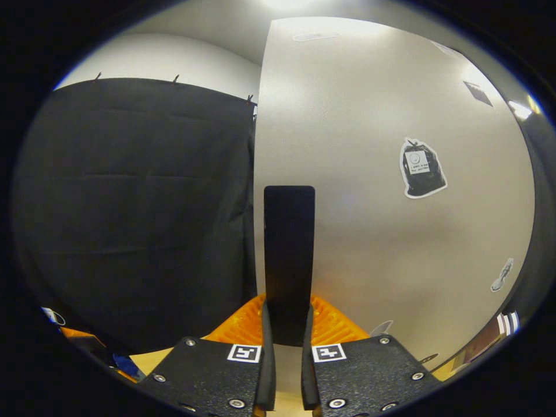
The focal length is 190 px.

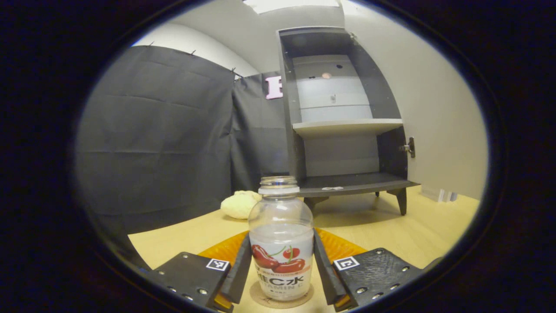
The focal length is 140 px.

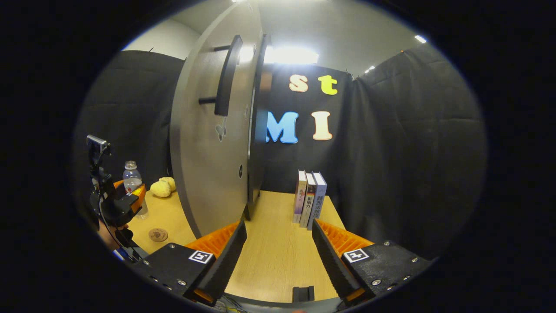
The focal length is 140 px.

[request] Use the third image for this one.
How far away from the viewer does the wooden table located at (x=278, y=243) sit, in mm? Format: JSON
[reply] {"estimate_mm": 425}
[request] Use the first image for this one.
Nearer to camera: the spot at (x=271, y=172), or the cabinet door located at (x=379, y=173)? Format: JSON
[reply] {"estimate": "cabinet door located at (x=379, y=173)"}
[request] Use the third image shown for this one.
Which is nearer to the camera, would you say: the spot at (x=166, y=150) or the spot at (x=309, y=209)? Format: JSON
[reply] {"estimate": "spot at (x=309, y=209)"}
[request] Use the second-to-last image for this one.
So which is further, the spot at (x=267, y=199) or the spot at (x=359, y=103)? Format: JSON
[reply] {"estimate": "spot at (x=359, y=103)"}
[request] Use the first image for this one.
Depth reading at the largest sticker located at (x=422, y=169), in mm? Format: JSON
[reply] {"estimate_mm": 106}
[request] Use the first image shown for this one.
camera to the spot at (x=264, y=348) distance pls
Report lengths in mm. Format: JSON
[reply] {"estimate_mm": 64}
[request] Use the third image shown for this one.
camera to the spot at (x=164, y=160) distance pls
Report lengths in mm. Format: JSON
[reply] {"estimate_mm": 891}
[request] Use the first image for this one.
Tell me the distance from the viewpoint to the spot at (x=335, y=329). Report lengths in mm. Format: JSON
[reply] {"estimate_mm": 79}
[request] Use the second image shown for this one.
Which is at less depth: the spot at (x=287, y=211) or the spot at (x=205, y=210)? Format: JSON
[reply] {"estimate": "spot at (x=287, y=211)"}
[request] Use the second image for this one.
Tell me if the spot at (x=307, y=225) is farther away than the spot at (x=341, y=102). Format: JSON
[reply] {"estimate": false}
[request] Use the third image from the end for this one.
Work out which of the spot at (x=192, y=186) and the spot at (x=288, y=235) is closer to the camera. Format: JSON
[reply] {"estimate": "spot at (x=288, y=235)"}
